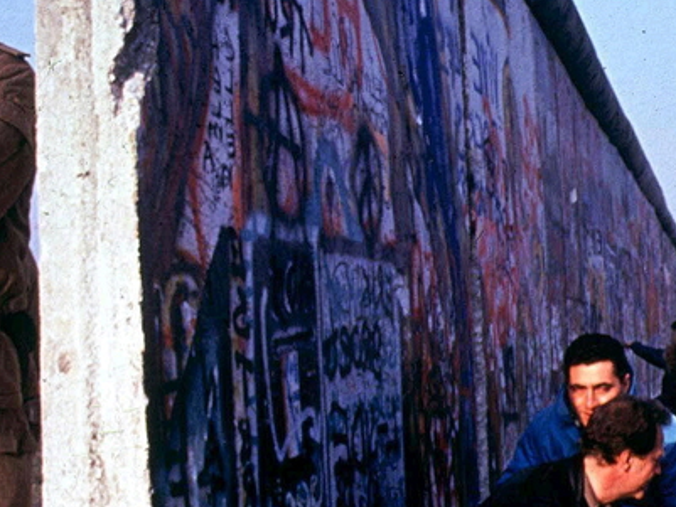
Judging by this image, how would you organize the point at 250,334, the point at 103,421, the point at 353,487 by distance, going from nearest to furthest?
the point at 103,421, the point at 250,334, the point at 353,487

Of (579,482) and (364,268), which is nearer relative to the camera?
(579,482)

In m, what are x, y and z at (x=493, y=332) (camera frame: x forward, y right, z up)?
(7.40, 0.89, -0.45)

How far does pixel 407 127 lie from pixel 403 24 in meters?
0.47

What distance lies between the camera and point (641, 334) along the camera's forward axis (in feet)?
65.4

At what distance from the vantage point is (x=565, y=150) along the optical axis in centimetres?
1132

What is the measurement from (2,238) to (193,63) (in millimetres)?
645

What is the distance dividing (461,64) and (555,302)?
161 inches

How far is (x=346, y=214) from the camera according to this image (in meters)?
4.41

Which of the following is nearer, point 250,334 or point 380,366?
point 250,334

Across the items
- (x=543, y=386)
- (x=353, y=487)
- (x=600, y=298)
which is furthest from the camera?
(x=600, y=298)

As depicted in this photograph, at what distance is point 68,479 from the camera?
2760mm

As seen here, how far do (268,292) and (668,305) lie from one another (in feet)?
78.3

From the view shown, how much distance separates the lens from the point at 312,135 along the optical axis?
4.09 metres

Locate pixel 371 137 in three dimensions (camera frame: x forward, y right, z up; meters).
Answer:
(4.84, 0.13, 0.43)

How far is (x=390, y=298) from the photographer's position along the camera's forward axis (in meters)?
4.95

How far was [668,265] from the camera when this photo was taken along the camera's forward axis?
26.9 metres

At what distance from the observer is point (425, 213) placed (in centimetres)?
573

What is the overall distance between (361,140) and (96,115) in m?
1.94

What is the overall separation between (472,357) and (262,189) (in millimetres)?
3372

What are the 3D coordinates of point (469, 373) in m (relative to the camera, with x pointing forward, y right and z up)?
(6.64, 0.68, -0.62)

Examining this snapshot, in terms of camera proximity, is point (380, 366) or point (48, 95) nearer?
point (48, 95)

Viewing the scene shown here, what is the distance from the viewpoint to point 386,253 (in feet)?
16.2
